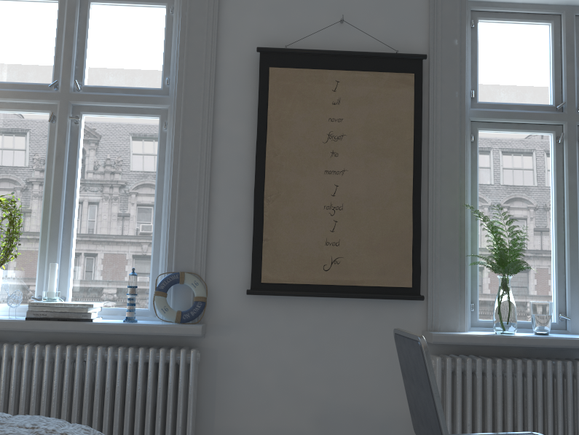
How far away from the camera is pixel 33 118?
10.1ft

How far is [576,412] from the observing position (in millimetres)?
2775

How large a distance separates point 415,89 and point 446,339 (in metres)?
1.14

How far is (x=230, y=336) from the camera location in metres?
2.87

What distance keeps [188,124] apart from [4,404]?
56.0 inches

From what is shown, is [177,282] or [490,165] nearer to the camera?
[177,282]

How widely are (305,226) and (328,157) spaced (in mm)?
332

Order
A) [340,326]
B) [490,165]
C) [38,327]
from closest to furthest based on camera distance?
1. [38,327]
2. [340,326]
3. [490,165]

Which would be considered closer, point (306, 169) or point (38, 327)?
point (38, 327)

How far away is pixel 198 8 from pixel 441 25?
45.1 inches

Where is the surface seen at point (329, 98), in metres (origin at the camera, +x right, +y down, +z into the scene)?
(0.18, -0.55, 2.96)

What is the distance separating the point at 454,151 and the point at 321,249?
767 millimetres

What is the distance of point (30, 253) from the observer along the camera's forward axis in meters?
3.01

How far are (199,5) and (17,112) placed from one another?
3.31 ft

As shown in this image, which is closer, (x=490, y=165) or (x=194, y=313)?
(x=194, y=313)

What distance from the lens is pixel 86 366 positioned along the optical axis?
2.70 m

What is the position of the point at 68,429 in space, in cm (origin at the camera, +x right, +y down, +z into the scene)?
(-50, 48, 146)

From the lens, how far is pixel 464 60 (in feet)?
9.94

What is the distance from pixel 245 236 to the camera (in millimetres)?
2924

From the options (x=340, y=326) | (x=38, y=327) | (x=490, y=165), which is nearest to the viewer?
(x=38, y=327)

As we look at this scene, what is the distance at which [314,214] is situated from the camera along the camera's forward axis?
290 cm

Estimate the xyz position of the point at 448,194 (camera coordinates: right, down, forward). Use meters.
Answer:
(0.73, -0.11, 2.95)

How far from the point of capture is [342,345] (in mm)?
2884
